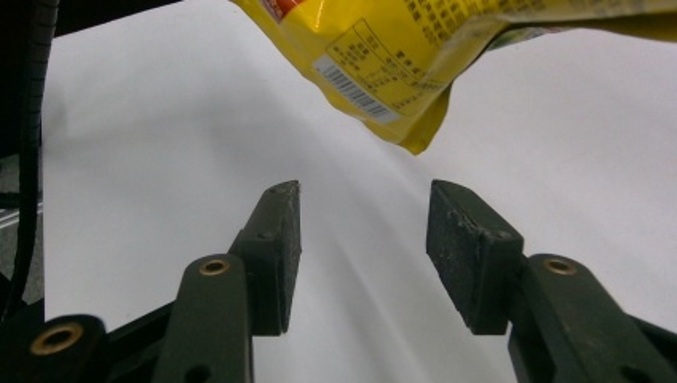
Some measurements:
Which is nearer to us in this shot, the surface at [275, 222] or the surface at [443, 153]?
a) the surface at [443, 153]
b) the surface at [275, 222]
Answer: b
Please tell me the depth of the surface at [56, 232] as seen from the camera.
a) 196 mm
b) 58 mm
c) 106 mm
d) 362 mm
Answer: a
I need to know if the surface at [344, 209] is closer than 400 mm to the camera.
a) Yes
b) No
Answer: a
